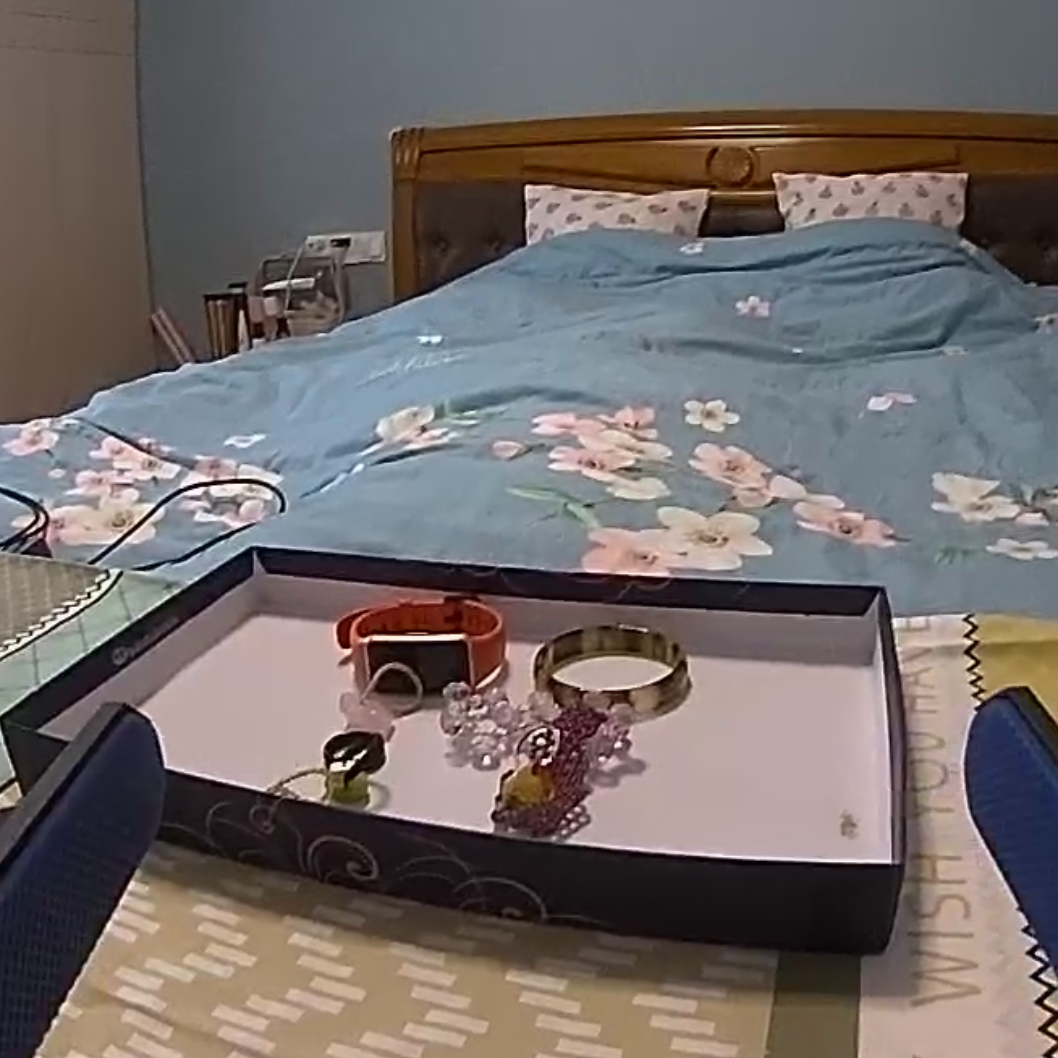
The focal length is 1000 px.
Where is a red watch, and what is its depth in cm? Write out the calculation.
Position in the image: (432, 639)
Endpoints: (342, 654), (505, 643)
Size in pixels = √((505 − 342)² + (654 − 643)²) = 163 px
Actual size ≈ 6.6 cm
Distance from the camera = focal length × actual size / size in pixels = 1000 × 6.6 / 163 = 40.5 cm
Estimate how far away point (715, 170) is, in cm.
231.6
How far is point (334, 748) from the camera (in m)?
0.342
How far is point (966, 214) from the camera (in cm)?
208.5
